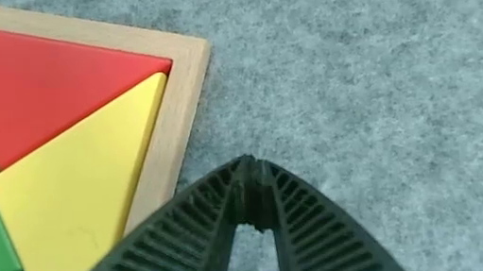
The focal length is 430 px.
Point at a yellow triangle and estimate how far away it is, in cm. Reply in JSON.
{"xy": [62, 198], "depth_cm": 13.8}
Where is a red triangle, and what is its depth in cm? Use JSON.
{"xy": [36, 87], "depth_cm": 15.1}
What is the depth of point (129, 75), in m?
0.150
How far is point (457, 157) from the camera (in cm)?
14.2
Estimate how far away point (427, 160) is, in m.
0.142
